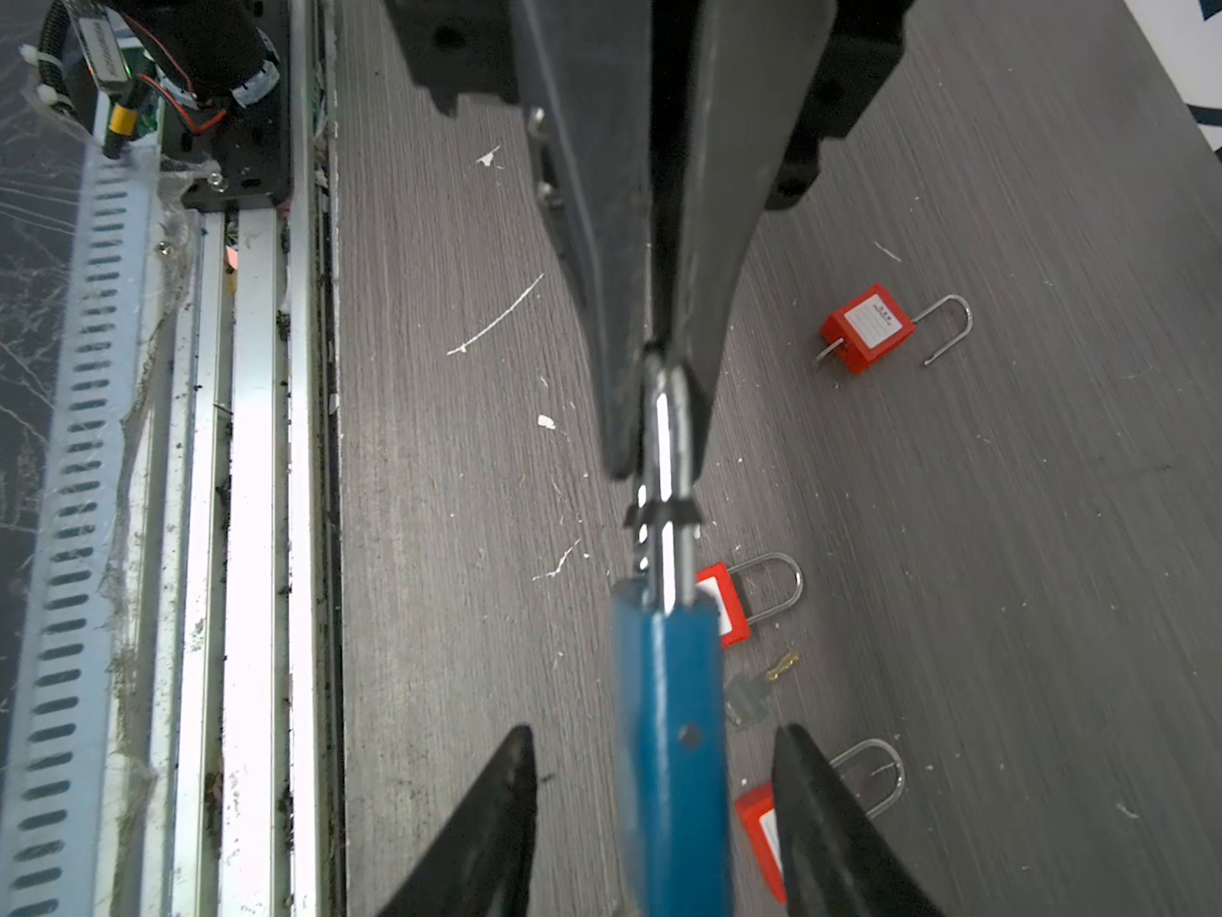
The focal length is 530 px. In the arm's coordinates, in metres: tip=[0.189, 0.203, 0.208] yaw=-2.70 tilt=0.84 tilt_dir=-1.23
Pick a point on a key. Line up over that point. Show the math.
Key: at (750, 687)
Going straight down, the gripper lands at: (654, 750)
Offset right in the picture ≈ 0.073 m
Offset up in the picture ≈ 0.003 m
Picture right, in the arm's axes = (cos(yaw), sin(yaw)) = (cos(-2.70), sin(-2.70)) = (-0.904, -0.427)
Picture up, in the arm's axes = (-sin(yaw), cos(yaw)) = (0.427, -0.904)
Move = offset right × picture right + offset up × picture up = 0.073 × (-0.904, -0.427) + 0.003 × (0.427, -0.904) = (-0.065, -0.034) m
New position = tip + move = (0.189, 0.203) + (-0.065, -0.034) = (0.124, 0.169) m
Length of the move = √((-0.065)² + (-0.034)²) = 0.073 m
Already lined up (within 0.02 m)? 0.073 ≥ 0.02, so no
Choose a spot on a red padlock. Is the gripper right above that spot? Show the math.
Red padlock: at (866, 327)
Going straight down, the gripper lands at: (654, 750)
Offset right in the picture ≈ 0.154 m
Offset up in the picture ≈ 0.200 m
Picture right, in the arm's axes = (cos(yaw), sin(yaw)) = (cos(-2.70), sin(-2.70)) = (-0.904, -0.427)
Picture up, in the arm's axes = (-sin(yaw), cos(yaw)) = (0.427, -0.904)
Move = offset right × picture right + offset up × picture up = 0.154 × (-0.904, -0.427) + 0.200 × (0.427, -0.904) = (-0.054, -0.247) m
New position = tip + move = (0.189, 0.203) + (-0.054, -0.247) = (0.135, -0.044) m
Length of the move = √((-0.054)² + (-0.247)²) = 0.253 m
Lined up (within 0.02 m)? 0.253 ≥ 0.02, so no
